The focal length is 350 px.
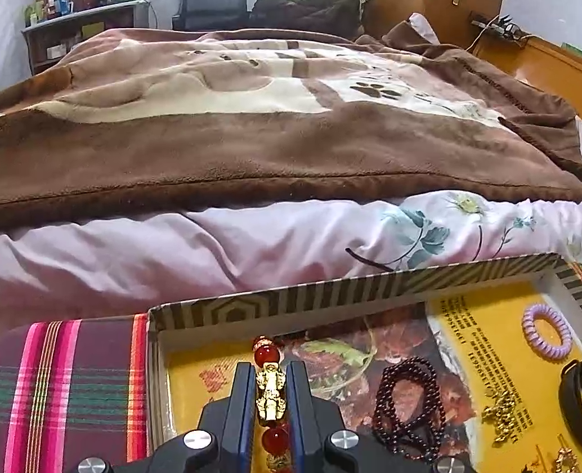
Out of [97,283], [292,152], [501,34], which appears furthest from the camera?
[501,34]

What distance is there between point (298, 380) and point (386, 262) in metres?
0.274

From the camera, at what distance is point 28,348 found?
0.530ft

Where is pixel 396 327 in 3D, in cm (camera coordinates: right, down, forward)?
(6.7, 5.6, 20.5)

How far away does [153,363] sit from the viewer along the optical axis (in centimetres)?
14.6

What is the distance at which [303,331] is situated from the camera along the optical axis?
197 millimetres

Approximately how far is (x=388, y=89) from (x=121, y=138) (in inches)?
27.45

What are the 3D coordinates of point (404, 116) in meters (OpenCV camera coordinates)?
(0.241, -0.260, 0.680)

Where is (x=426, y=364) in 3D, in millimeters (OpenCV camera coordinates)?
(80, 71, 180)

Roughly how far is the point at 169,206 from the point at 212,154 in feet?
0.361

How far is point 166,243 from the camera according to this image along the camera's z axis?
319 millimetres

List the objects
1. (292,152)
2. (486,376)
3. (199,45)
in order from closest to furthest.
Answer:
1. (486,376)
2. (292,152)
3. (199,45)

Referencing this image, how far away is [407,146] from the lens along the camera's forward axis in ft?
1.850

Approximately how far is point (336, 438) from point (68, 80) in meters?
0.784

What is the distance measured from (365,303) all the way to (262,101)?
0.517 m

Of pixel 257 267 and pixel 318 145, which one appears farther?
pixel 318 145

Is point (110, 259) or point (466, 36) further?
point (466, 36)

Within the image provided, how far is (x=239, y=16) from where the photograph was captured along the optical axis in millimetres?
1951

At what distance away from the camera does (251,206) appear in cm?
36.7

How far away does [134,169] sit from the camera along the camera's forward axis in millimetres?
383

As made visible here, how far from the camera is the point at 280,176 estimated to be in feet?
1.311

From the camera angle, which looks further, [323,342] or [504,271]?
[504,271]

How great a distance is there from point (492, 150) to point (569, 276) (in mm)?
536
